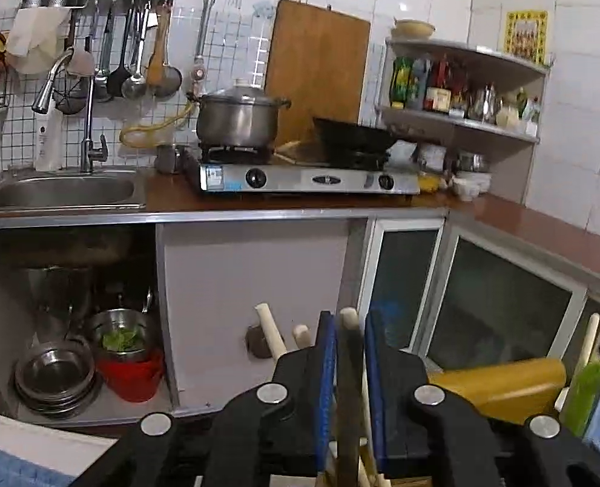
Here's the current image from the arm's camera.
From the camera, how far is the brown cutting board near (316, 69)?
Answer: 1397 mm
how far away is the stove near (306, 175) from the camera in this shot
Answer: 1012 mm
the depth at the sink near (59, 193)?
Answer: 853 mm
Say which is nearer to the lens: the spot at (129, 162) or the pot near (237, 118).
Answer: the pot near (237, 118)
